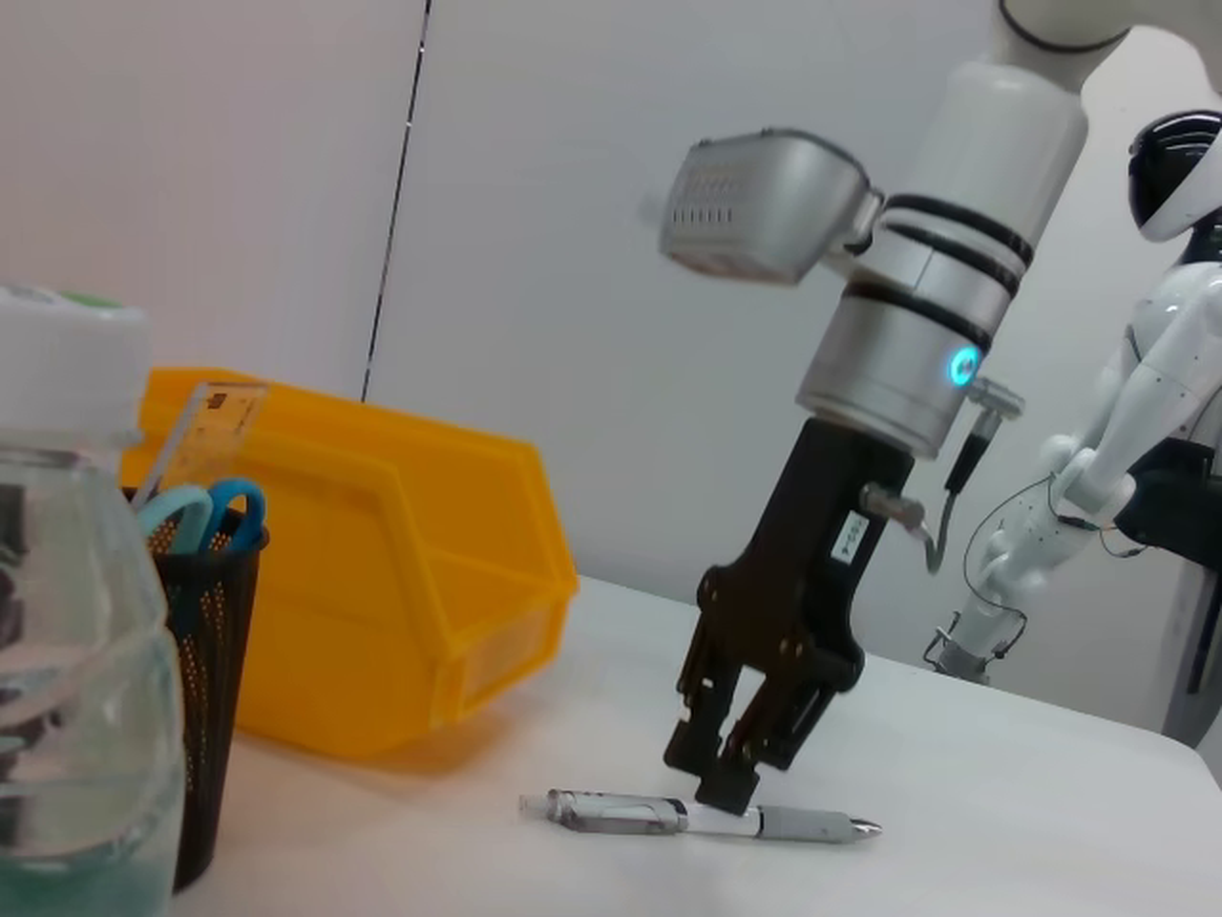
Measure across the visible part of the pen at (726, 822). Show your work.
Physical span ~ 15.1 cm
Endpoints: (519, 807), (879, 834)
Span in the image = sqrt((879 - 519)**2 + (834 - 807)**2) = 361 px
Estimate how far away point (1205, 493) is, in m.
1.908
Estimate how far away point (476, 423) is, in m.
0.863
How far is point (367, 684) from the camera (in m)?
0.434
